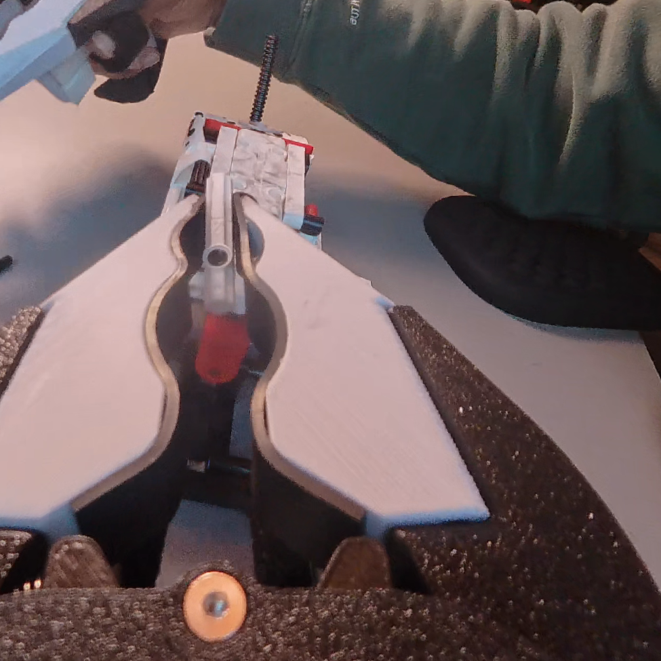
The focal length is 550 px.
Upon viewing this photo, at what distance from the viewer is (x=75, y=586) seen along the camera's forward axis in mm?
57

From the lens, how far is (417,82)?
35.7 cm

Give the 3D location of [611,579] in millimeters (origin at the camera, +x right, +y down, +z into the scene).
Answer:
(28, 26, 69)

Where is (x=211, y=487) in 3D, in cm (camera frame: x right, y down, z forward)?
(-4.6, 5.5, 20.3)

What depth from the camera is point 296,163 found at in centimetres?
23.5

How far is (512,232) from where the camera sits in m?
0.42

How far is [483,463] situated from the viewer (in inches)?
3.07

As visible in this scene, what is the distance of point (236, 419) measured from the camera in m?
0.22

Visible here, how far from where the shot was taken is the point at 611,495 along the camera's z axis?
295 millimetres

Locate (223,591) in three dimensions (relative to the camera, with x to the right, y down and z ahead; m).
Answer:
(-0.011, 0.025, 0.057)

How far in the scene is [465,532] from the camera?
0.07m

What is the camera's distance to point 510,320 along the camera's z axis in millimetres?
373
